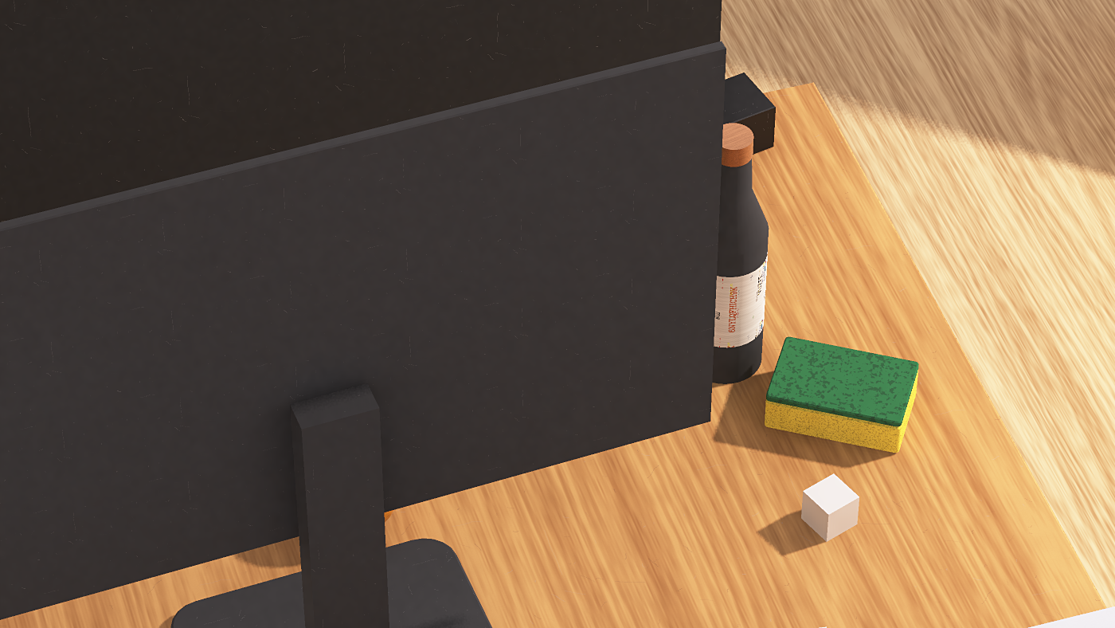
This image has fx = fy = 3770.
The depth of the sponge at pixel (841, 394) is 2.88 m.
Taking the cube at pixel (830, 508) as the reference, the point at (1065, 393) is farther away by 1.14 m.
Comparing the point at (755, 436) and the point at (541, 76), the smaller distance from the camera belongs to the point at (755, 436).
